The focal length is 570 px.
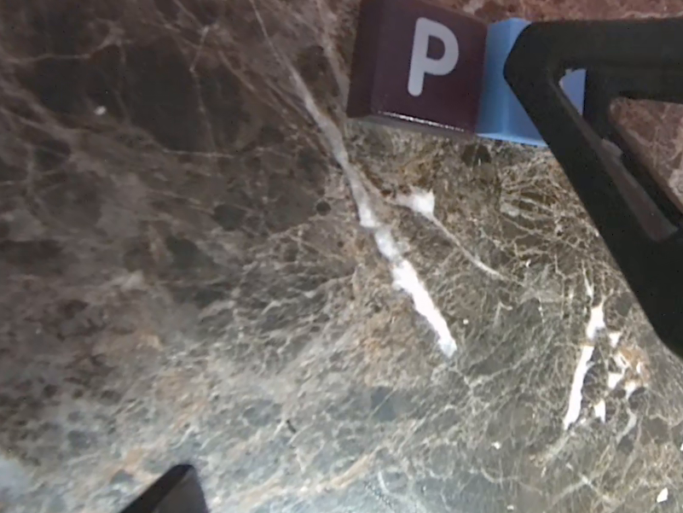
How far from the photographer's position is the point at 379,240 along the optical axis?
152 mm

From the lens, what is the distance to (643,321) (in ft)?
0.641

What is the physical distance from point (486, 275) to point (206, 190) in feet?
0.261

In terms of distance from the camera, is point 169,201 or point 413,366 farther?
point 413,366

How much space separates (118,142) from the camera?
12.9 cm

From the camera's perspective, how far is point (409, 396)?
162 mm

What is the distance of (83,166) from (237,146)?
0.029m

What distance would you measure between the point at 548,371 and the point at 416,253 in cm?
6.3

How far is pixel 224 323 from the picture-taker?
142 mm

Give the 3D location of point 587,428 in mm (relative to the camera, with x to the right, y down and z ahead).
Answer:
(84, 55, 190)

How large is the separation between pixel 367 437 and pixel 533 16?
0.400ft

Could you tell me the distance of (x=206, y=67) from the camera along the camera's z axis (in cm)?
13.2

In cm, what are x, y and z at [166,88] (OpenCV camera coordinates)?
(-3.5, -3.4, 13.0)

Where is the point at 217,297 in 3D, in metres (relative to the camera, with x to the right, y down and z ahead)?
(-0.025, 0.007, 0.140)

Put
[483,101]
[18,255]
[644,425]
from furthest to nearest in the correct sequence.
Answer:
[644,425] → [483,101] → [18,255]

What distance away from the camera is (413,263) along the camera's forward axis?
0.516 ft

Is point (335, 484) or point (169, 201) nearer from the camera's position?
point (169, 201)

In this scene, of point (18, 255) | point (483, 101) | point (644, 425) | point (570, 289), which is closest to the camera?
point (18, 255)

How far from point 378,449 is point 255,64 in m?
0.096

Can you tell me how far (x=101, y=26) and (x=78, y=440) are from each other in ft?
0.251

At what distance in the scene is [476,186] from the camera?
0.161 meters

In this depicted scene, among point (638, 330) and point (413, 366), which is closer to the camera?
point (413, 366)

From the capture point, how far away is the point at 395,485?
0.164m
